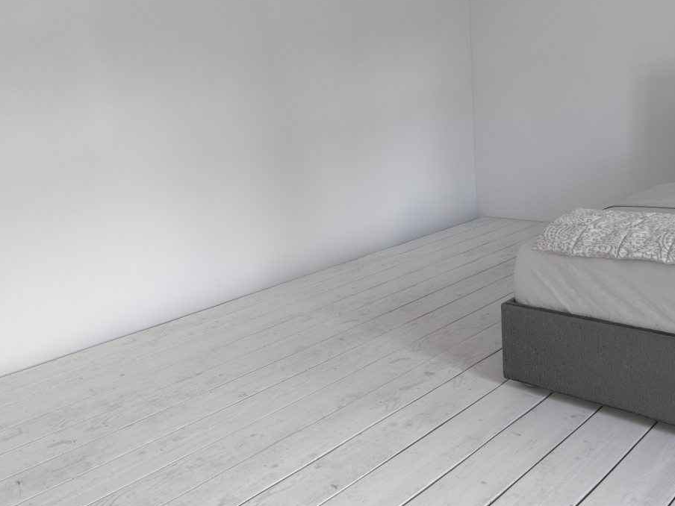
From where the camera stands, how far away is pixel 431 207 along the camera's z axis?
194 inches

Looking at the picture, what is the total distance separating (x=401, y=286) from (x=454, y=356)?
3.30 ft

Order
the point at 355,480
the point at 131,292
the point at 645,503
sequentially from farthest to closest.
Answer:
the point at 131,292
the point at 355,480
the point at 645,503

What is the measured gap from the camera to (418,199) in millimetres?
4800

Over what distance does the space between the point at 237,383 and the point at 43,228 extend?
1171mm

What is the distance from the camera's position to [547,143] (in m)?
4.77

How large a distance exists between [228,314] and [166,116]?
1.05 m

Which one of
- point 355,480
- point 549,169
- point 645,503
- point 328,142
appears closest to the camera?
point 645,503

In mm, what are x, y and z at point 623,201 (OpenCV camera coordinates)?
(1183, -212, 2724)

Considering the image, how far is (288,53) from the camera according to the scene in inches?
150

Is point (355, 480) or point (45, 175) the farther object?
point (45, 175)

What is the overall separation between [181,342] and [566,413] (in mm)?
1735

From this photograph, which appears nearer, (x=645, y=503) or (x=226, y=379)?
(x=645, y=503)

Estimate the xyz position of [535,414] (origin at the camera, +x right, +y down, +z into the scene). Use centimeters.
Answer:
(65, 53, 217)

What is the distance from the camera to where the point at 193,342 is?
10.1 feet

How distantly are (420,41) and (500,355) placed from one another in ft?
8.98

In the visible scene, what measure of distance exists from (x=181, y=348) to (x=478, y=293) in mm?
1503

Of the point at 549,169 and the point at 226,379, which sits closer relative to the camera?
the point at 226,379

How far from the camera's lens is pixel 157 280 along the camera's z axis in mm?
3396

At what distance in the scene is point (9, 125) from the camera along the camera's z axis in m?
2.82

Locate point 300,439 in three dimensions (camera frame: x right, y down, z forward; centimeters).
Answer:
(-12, 60, 213)

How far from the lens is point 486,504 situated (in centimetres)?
174

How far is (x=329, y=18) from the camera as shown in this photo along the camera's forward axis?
13.1 feet
